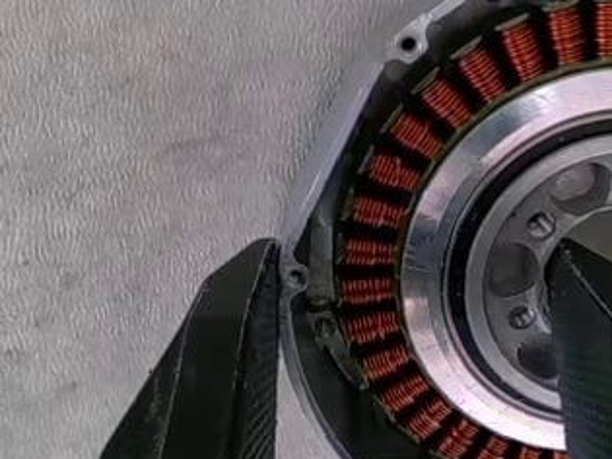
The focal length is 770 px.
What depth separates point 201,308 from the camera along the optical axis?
83mm

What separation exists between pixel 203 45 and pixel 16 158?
31 mm

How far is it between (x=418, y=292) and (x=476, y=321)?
0.01 meters

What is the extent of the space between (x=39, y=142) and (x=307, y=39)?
0.136ft

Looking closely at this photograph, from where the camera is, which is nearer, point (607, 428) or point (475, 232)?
point (607, 428)

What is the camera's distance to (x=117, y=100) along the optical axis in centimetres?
11.1

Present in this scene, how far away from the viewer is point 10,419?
12.0 centimetres

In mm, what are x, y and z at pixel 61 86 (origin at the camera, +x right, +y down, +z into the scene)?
(-35, -20, 108)

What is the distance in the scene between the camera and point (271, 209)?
120mm

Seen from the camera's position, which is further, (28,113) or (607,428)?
(28,113)

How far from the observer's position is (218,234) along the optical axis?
120 mm

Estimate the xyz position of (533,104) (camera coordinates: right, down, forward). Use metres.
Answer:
(0.031, -0.017, 0.105)

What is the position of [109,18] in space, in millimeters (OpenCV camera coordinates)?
(-28, -30, 108)

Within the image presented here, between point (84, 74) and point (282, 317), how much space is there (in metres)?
0.04

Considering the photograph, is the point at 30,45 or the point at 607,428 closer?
the point at 607,428

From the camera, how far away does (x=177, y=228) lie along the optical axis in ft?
0.39

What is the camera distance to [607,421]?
0.256ft

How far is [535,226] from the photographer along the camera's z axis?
0.10 meters

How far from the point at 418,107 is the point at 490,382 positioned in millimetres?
39

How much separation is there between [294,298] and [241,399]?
0.03 m

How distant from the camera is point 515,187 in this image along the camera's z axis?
0.10 meters
